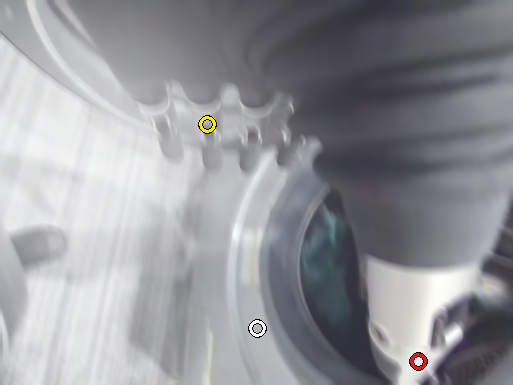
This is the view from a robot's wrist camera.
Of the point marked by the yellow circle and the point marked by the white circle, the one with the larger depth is the point marked by the white circle.
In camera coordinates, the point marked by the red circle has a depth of 14 cm.
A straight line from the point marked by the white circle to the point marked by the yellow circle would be 32 cm long.
